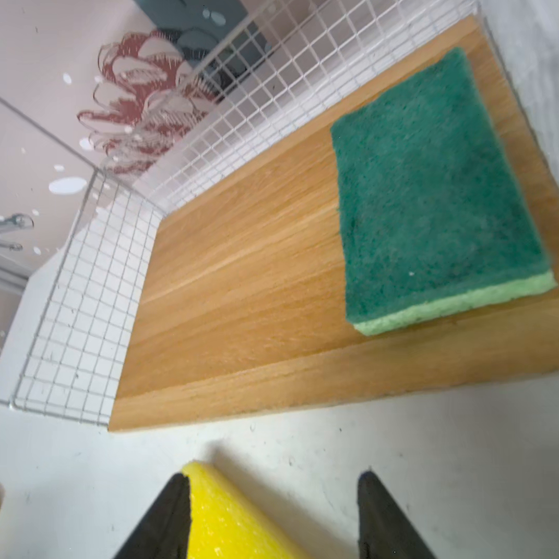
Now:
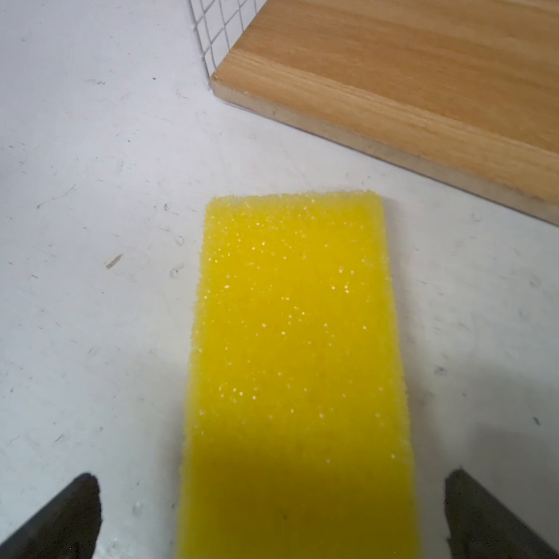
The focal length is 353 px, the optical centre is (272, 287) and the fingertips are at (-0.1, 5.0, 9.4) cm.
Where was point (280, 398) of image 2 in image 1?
out of view
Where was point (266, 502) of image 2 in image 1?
out of view
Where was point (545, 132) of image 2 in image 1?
[251, 353]
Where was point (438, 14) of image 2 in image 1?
[196, 302]
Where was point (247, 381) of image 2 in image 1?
out of view
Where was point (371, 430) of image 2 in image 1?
out of view
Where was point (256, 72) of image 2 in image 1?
[125, 411]
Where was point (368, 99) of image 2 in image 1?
[170, 393]
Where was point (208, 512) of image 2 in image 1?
out of view
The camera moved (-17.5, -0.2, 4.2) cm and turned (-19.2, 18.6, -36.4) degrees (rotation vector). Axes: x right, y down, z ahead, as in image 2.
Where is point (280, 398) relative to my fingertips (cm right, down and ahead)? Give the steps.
Same point in image 1: out of view, so can't triangulate
Depth: about 11.2 cm
Right of the camera: about 0.3 cm
Down from the camera: about 3.3 cm
Offset = (right, down, depth) - fingertips = (0.3, 3.3, 11.2) - (-0.1, 5.0, 9.4) = (0.4, -1.7, 1.8) cm
Would closing now pinch that exact spot? no
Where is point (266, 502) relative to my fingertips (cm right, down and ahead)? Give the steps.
Same point in image 1: out of view, so can't triangulate
Depth: about 10.3 cm
Right of the camera: about -0.2 cm
Down from the camera: about 5.9 cm
Offset = (right, down, depth) - fingertips = (-0.2, 5.9, 10.3) - (-0.1, 5.0, 9.4) = (-0.1, 0.9, 0.9) cm
Would closing now pinch that exact spot? maybe
